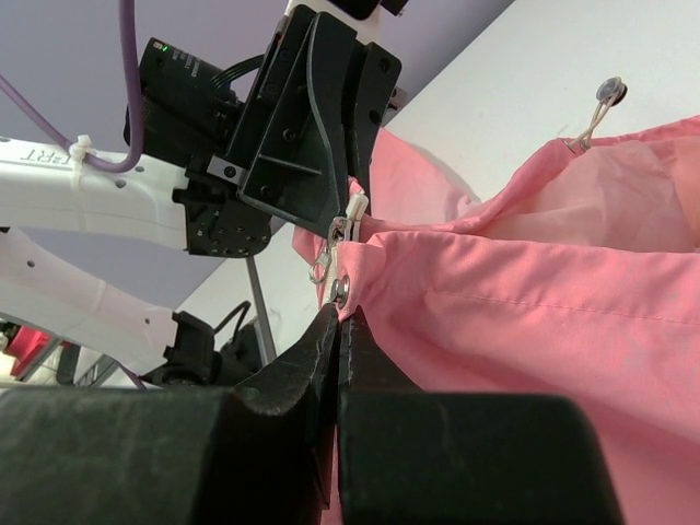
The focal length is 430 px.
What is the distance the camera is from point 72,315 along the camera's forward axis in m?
0.40

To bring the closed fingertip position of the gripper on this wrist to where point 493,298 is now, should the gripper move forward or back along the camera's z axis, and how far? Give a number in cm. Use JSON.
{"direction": "forward", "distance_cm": 2.9}

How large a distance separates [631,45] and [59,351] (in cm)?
147.7

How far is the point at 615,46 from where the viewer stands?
0.47m

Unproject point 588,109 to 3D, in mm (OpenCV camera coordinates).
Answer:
(244, -160, 453)

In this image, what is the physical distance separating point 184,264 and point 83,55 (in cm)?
37.0

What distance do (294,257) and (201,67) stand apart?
0.43 meters

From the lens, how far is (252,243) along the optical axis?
13.36 inches

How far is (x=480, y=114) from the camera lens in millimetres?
561

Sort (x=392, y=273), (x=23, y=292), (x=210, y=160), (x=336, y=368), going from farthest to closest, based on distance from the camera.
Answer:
1. (x=23, y=292)
2. (x=210, y=160)
3. (x=392, y=273)
4. (x=336, y=368)

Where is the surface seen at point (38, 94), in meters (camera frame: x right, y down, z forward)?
(-0.423, -0.219, 0.563)

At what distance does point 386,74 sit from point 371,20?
3.4cm

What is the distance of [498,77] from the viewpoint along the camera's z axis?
57.7 cm

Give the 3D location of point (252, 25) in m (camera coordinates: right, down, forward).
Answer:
(-0.148, -0.326, 0.594)

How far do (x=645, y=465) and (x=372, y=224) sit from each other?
0.502ft

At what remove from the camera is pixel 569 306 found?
0.18 metres

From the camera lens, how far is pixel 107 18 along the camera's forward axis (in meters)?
0.54

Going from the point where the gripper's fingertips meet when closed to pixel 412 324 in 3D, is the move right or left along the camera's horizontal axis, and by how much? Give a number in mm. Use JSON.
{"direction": "right", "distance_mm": 27}

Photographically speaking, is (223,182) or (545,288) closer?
(545,288)

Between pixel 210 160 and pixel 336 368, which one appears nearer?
pixel 336 368

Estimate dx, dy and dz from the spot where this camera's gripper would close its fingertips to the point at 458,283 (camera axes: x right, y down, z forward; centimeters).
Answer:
(4.6, -0.9, 2.7)

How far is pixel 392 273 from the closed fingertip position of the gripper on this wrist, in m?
0.03

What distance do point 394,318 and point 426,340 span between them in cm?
1.7

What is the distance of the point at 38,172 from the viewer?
28.5 cm

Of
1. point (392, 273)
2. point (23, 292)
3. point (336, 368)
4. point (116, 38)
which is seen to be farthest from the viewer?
point (116, 38)

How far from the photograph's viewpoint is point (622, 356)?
0.18 m

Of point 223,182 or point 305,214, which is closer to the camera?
point 305,214
